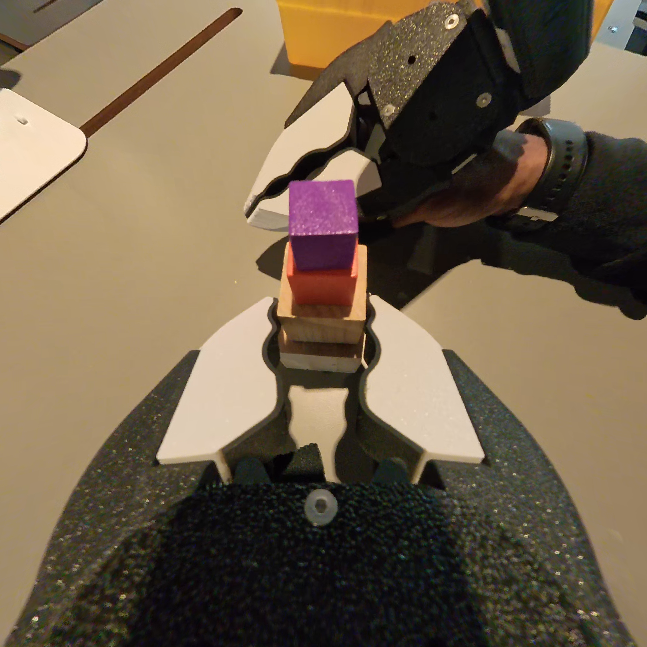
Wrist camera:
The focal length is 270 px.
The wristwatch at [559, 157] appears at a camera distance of 16 cm.
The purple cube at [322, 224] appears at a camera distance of 8 cm.
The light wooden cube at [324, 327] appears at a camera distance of 12 cm.
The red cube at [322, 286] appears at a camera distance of 10 cm.
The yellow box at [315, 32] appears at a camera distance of 27 cm.
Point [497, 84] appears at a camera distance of 12 cm.
